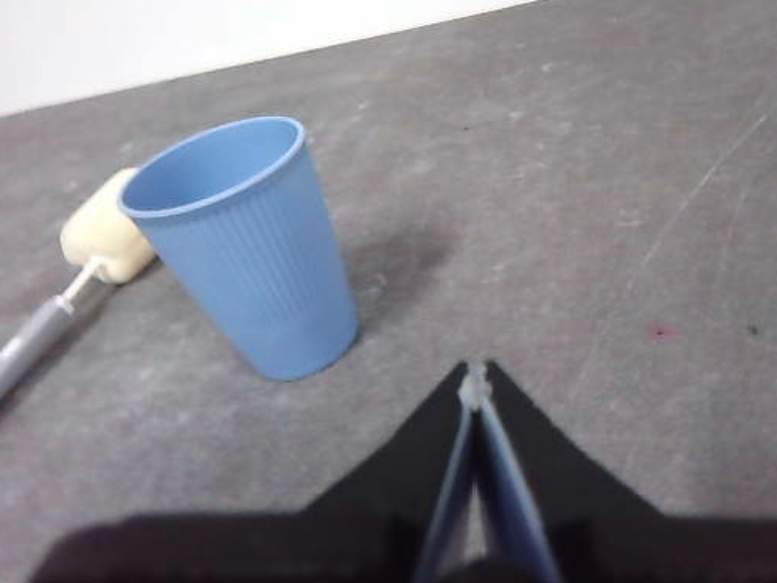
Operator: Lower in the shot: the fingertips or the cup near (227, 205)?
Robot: the fingertips
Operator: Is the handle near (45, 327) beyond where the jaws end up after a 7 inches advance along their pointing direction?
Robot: yes
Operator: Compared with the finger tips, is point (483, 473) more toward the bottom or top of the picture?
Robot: bottom
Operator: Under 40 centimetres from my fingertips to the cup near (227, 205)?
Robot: yes
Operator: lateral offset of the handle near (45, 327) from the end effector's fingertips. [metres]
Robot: left: 0.240 metres
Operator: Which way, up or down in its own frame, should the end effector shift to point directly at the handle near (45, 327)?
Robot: down
